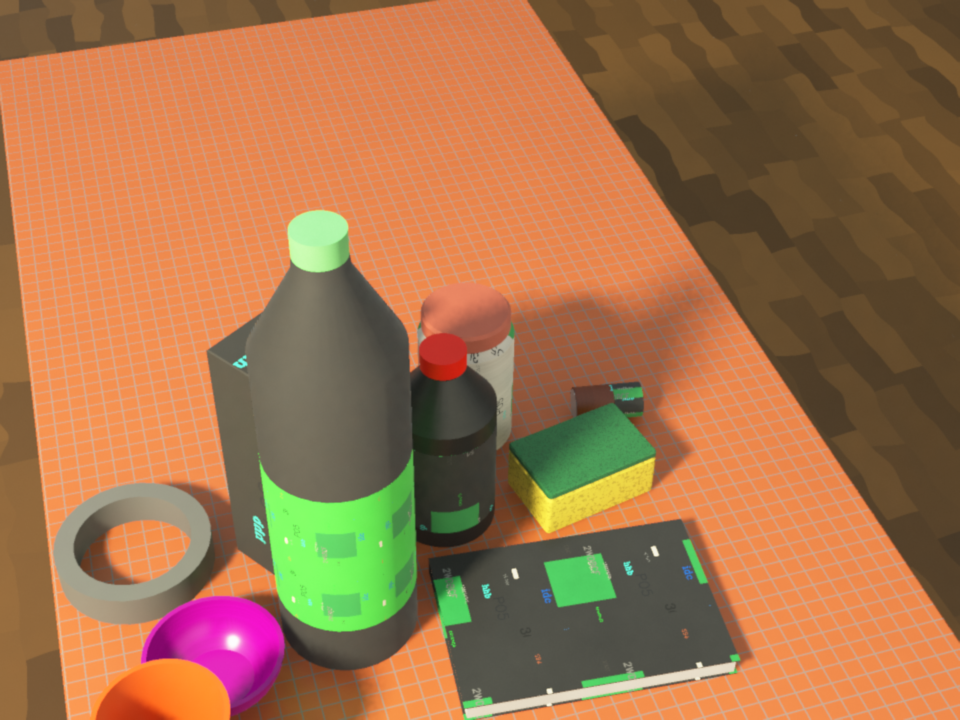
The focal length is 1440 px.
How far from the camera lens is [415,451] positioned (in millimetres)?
914

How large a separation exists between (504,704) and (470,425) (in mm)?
172

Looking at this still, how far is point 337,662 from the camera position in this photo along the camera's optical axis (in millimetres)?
891

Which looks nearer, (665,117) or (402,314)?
(402,314)

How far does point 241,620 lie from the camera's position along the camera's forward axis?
0.901 meters

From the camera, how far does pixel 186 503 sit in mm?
965

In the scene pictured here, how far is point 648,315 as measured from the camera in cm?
115.2

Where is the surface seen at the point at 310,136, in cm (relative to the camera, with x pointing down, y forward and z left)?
(-20.8, 133.7, 15.8)

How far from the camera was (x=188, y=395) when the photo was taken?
107.8cm

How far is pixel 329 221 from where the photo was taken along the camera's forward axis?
0.723m

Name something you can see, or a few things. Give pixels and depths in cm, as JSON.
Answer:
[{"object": "battery", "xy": [606, 395], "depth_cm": 104.6}]

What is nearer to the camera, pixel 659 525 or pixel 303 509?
pixel 303 509

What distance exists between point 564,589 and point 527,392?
20.0 centimetres

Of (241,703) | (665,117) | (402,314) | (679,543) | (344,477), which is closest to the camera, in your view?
(344,477)

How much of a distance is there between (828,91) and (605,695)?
2.097m

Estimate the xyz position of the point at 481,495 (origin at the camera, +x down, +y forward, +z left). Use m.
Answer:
(0.090, 0.951, -0.001)

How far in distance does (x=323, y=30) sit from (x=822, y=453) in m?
0.729

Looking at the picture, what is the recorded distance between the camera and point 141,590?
910 mm
